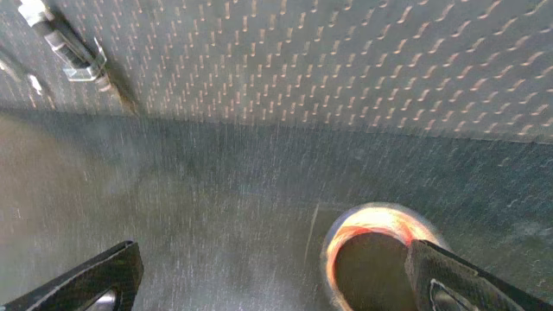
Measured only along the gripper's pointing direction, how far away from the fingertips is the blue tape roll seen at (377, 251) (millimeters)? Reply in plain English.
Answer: Along the tool axis, the blue tape roll seen at (377, 251) sits beyond the tool tip by 107 mm.
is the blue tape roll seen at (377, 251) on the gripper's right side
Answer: yes
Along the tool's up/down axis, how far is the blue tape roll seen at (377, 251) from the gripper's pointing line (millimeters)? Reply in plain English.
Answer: To line the gripper up with the blue tape roll seen at (377, 251) in its own frame, it must move 116 mm down.
